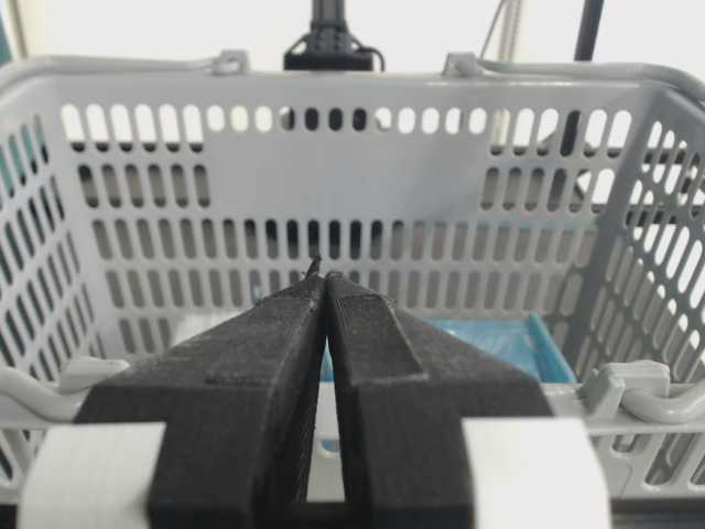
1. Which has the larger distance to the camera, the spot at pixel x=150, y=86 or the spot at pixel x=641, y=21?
the spot at pixel x=641, y=21
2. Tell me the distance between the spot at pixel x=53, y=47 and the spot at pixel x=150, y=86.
approx. 74.0cm
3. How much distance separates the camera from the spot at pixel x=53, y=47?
approx. 100.1cm
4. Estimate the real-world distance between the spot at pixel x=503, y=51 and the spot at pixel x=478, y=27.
approx. 5.4cm
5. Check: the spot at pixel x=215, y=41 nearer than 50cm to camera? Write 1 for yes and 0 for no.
0
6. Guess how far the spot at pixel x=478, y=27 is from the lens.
approx. 97.7cm
